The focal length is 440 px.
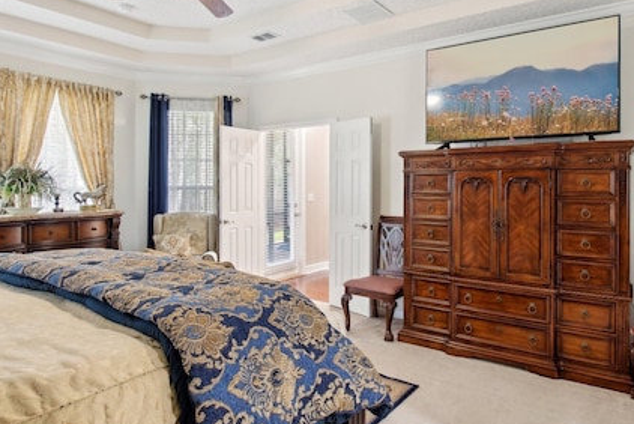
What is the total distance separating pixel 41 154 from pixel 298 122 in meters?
2.79

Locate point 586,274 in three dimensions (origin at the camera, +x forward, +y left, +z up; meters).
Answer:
(3.02, -1.93, -0.44)

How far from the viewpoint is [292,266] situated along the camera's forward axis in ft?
22.4

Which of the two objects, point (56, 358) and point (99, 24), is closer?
point (56, 358)

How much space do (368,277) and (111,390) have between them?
11.3ft

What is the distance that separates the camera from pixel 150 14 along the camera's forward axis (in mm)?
4365

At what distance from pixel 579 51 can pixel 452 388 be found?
2.74m

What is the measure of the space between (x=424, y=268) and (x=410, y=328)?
22.0 inches

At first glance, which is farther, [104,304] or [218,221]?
[218,221]

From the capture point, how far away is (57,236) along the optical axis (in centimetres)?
439

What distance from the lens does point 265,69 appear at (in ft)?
17.9

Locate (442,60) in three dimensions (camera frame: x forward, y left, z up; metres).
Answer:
(3.98, -1.19, 1.43)

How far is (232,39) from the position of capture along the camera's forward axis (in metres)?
4.71

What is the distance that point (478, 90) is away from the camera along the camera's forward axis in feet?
12.4

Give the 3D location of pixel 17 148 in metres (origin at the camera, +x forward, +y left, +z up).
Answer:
(4.59, 2.99, 0.65)

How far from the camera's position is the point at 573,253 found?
3064mm

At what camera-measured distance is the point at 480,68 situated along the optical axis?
149 inches

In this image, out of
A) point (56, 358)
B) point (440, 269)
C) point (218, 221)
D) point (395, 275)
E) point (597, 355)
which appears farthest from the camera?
point (218, 221)

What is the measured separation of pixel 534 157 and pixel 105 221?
4.20m

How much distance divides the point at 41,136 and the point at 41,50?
2.95ft

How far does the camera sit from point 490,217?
3391mm

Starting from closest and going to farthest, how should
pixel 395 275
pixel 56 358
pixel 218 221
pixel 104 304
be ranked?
pixel 56 358
pixel 104 304
pixel 395 275
pixel 218 221

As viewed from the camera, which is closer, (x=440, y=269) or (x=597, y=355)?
(x=597, y=355)
